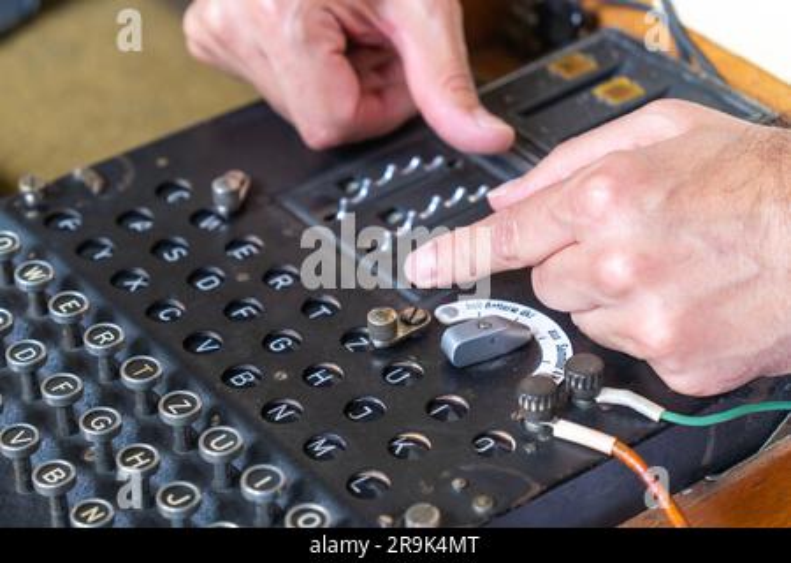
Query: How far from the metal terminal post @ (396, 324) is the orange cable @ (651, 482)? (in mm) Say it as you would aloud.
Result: one hundred nineteen millimetres
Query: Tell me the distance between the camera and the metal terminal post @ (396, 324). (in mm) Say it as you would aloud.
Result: seven hundred ninety-two millimetres
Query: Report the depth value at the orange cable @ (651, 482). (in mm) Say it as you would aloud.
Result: seven hundred twenty-nine millimetres
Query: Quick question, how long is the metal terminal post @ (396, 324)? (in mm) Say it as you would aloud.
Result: twenty-four millimetres
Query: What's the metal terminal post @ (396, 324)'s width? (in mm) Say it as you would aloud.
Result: thirteen millimetres
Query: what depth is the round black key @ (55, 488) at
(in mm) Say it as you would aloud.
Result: seven hundred thirty-four millimetres
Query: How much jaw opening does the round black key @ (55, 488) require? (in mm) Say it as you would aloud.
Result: fourteen millimetres
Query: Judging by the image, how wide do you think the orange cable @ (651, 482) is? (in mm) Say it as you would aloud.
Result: three millimetres
